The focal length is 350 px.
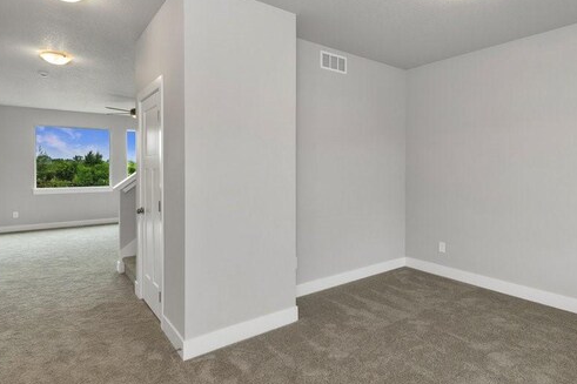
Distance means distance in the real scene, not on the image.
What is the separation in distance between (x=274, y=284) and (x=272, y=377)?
81cm

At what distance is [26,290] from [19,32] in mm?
2796

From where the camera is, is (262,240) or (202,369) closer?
(202,369)

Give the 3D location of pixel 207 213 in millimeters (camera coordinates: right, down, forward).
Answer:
(-595, 152, 2706)

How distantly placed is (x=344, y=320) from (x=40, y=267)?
4464 millimetres

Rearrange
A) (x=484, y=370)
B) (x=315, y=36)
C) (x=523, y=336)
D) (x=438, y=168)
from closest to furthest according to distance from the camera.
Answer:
(x=484, y=370)
(x=523, y=336)
(x=315, y=36)
(x=438, y=168)

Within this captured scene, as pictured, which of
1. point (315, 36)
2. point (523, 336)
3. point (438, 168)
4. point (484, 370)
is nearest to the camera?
point (484, 370)

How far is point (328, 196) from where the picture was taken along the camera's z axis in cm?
407

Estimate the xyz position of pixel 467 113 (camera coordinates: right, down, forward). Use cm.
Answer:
(215, -94, 396)

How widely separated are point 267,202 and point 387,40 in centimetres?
222

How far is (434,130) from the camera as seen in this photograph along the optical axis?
4.35 meters

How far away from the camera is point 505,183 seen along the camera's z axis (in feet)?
12.0

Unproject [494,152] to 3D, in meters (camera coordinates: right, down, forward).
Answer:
(2.33, -0.45, 3.73)

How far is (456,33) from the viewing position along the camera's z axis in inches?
132

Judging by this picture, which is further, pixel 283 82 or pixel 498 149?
pixel 498 149

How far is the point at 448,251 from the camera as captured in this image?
4.27 m

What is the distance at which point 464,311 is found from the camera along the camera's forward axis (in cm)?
329

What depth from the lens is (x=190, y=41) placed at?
2.55 m

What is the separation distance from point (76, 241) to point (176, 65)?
18.6 feet

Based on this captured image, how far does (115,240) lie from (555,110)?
7349 millimetres

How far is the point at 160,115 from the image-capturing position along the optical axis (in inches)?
119

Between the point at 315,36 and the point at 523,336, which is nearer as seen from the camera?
the point at 523,336

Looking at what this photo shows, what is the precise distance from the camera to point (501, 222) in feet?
12.2
